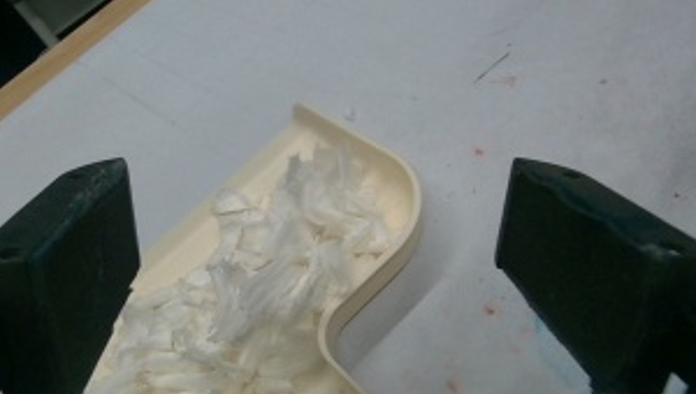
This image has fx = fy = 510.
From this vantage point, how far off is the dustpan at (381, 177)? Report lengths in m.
It's 0.211 metres away.
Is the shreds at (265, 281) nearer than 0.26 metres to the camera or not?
Yes
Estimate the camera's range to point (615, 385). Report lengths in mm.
Close to 80 millimetres.
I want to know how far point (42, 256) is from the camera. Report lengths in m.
That's 0.067 metres.
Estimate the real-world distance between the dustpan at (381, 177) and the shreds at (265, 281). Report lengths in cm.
Roughly 6.8 centimetres in a straight line.
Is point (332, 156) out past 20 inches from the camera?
No
